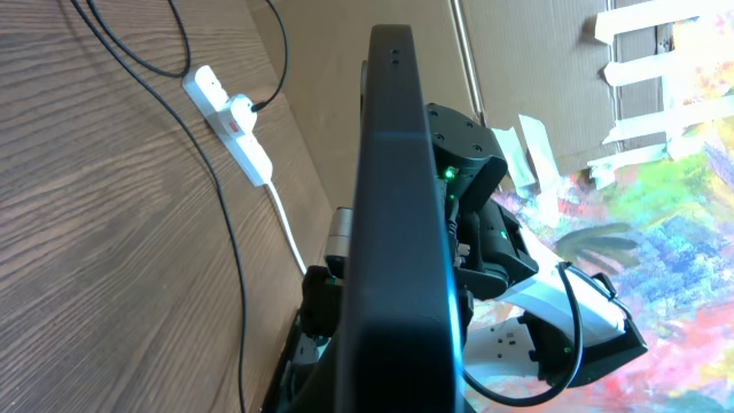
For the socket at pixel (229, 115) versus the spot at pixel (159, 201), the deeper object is the socket at pixel (229, 115).
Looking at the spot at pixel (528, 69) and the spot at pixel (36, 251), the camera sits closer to the spot at pixel (36, 251).
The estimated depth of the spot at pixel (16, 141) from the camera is 294 mm.
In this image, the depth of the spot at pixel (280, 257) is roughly 667 mm.
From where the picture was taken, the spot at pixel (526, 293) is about 343 mm away.
